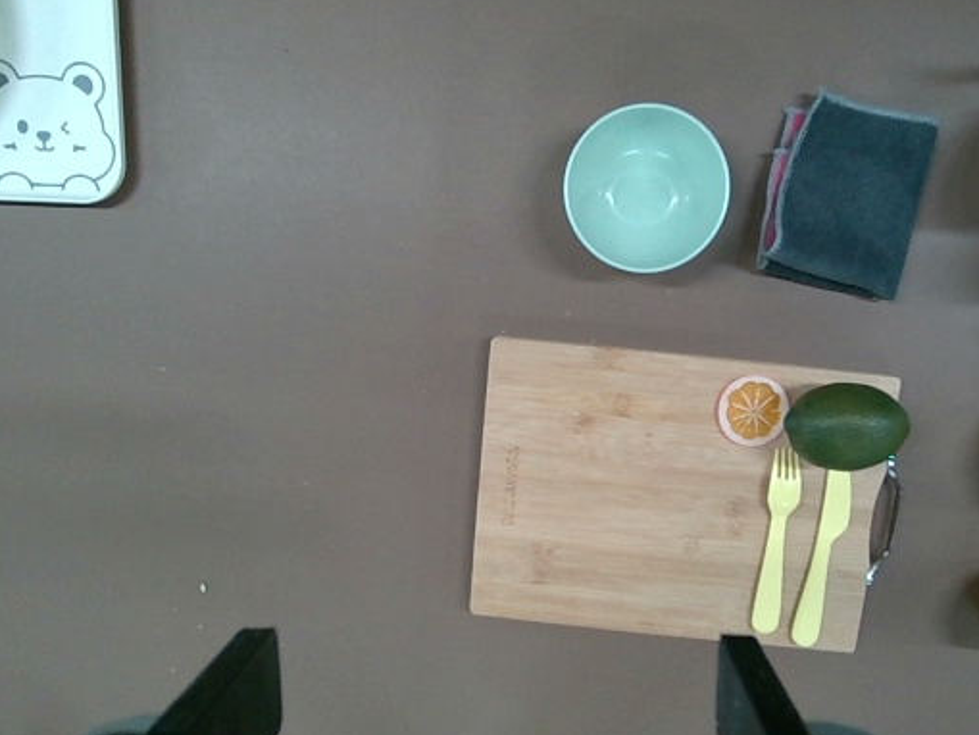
need width of the pale green bowl
[centimeters] Format: JSON
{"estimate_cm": 12.1}
How far does the pale green bowl lie from the point of view of this shot, in centimeters? Format: JSON
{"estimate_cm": 57.6}
